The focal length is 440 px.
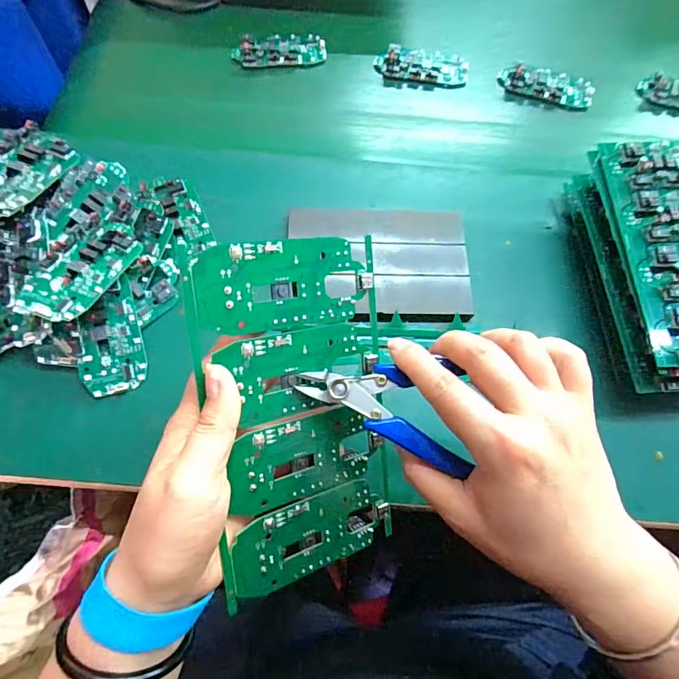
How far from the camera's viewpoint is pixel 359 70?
1.525ft

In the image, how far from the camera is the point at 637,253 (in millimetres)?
318

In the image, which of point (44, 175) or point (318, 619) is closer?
point (44, 175)

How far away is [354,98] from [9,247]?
337mm

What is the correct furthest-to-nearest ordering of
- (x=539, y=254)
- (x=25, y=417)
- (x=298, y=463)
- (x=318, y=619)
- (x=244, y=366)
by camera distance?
(x=318, y=619), (x=539, y=254), (x=25, y=417), (x=298, y=463), (x=244, y=366)

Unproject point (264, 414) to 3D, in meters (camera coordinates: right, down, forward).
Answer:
(-0.040, 0.039, 0.232)

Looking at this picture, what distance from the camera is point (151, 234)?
354mm

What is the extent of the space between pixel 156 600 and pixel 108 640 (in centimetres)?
2.6

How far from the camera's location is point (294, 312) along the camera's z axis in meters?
0.234

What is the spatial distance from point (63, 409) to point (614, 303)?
0.412m

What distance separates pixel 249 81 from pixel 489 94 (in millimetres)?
249

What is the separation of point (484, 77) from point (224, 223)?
328 millimetres

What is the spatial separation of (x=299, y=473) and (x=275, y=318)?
8.9cm

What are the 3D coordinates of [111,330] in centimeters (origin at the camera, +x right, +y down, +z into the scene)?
(-16.7, -0.7, 32.3)

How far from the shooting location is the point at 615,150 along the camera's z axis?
349 mm

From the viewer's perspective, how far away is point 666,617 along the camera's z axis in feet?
0.651

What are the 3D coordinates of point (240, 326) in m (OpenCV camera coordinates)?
(-0.050, -0.006, 0.220)

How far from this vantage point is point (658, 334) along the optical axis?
303mm

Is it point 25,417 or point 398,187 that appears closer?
point 25,417

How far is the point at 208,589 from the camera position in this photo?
0.220m

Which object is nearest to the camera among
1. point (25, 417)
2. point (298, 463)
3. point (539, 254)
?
point (298, 463)

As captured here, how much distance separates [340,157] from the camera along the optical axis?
42.1 cm

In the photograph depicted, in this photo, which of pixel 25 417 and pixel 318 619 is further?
pixel 318 619
